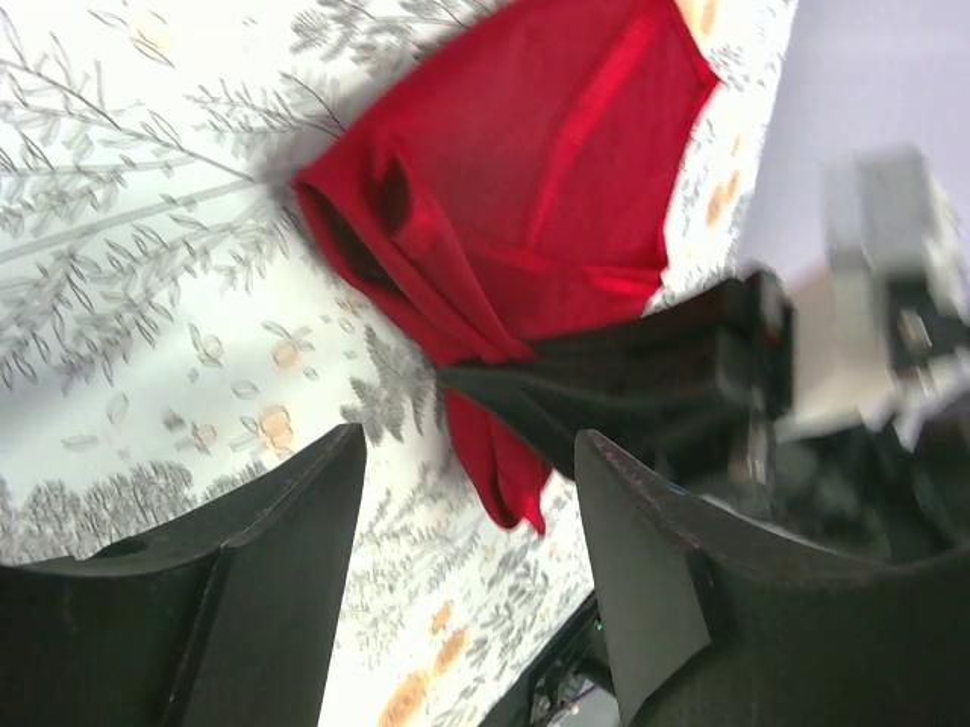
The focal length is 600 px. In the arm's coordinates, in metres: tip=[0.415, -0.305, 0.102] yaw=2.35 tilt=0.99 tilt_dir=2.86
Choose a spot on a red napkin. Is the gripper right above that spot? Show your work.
Red napkin: pixel (493, 200)
Spot straight below the gripper: (268, 357)
Gap right in the image ≈ 0.119 m
Gap up in the image ≈ 0.033 m
Image right, in the arm's axes = (cos(yaw), sin(yaw)) = (cos(2.35), sin(2.35)) = (-0.703, 0.711)
Image up, in the arm's axes = (-sin(yaw), cos(yaw)) = (-0.711, -0.703)
Move = gap right × image right + gap up × image up = 0.119 × (-0.703, 0.711) + 0.033 × (-0.711, -0.703) = (-0.107, 0.061) m
Goal = tip + move = (0.415, -0.305) + (-0.107, 0.061) = (0.308, -0.244) m
Length of the move = √((-0.107)² + 0.061²) = 0.123 m
Lined up (within 0.02 m)? 0.123 ≥ 0.02, so no
